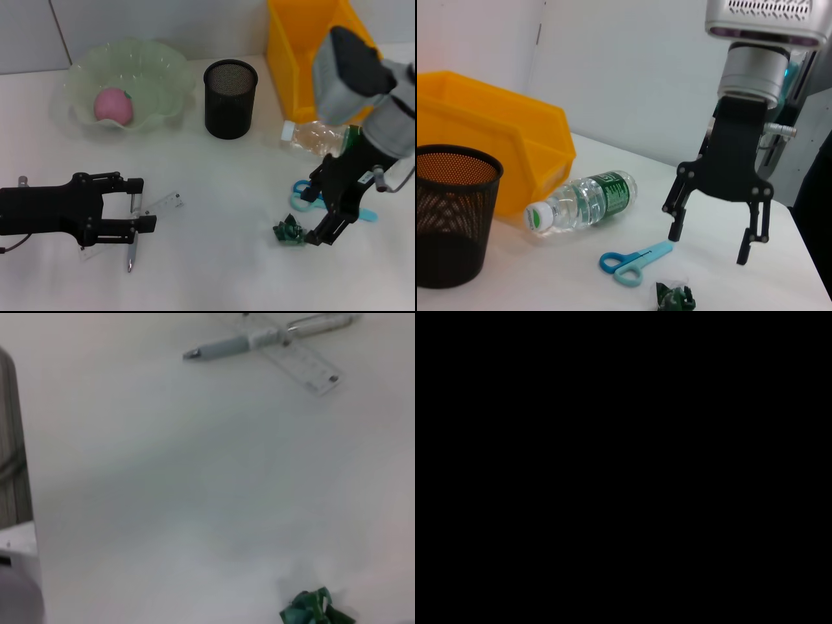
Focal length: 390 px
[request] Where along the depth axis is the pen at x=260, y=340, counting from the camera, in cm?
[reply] Around 32.3 cm
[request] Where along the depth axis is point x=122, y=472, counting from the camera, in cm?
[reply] Around 30.8 cm
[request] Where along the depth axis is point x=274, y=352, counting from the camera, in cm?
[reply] Around 32.5 cm
